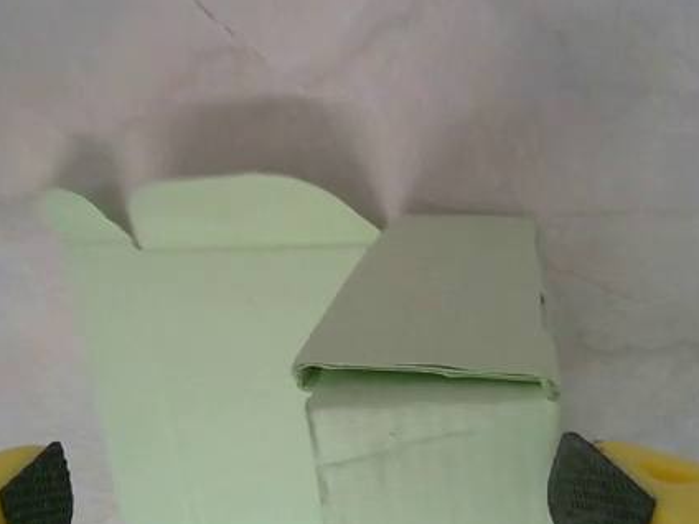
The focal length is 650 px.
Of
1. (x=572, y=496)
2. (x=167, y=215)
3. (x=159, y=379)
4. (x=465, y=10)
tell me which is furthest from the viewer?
(x=159, y=379)

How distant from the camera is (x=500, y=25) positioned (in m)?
0.18

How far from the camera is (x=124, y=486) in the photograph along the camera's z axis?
0.920ft

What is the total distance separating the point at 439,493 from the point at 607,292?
0.10m

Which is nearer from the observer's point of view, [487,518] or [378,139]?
[487,518]

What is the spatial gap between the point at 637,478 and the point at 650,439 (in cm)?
13.4

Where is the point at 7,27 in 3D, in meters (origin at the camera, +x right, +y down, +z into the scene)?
(-0.129, -0.089, 0.231)

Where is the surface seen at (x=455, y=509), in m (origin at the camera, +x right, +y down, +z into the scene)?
(0.017, 0.041, 0.109)

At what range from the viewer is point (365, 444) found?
0.11 metres

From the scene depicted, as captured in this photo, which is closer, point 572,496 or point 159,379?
point 572,496

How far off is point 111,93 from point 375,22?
0.10m

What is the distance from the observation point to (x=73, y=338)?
0.27 meters

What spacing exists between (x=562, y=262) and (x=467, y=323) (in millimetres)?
80

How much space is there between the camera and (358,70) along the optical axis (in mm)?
193

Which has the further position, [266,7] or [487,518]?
[266,7]

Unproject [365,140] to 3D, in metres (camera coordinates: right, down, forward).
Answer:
(0.005, -0.037, 0.199)

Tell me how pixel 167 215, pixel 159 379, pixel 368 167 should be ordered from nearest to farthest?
pixel 368 167 < pixel 167 215 < pixel 159 379

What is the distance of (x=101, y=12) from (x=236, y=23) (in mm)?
53

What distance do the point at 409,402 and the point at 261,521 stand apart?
0.589 feet

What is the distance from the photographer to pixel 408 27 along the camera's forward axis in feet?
0.61

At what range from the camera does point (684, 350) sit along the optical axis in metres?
0.19

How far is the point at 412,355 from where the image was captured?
0.366 ft

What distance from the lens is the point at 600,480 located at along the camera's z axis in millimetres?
82
